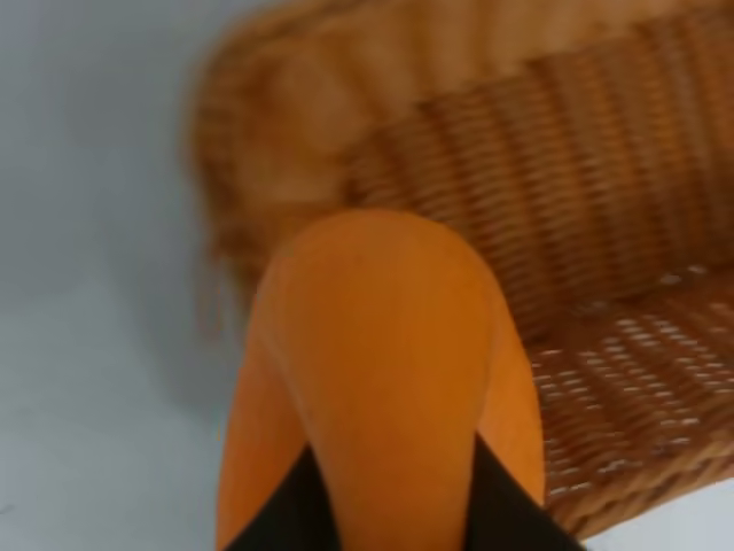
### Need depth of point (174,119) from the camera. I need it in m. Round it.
approx. 0.29 m

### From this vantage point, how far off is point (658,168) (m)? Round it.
approx. 0.30 m

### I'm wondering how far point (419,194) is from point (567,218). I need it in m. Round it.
approx. 0.07 m

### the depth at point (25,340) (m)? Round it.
approx. 0.30 m

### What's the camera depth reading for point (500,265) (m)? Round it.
approx. 0.30 m

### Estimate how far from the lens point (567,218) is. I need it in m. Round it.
approx. 0.30 m

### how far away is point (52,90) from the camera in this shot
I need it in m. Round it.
approx. 0.29 m

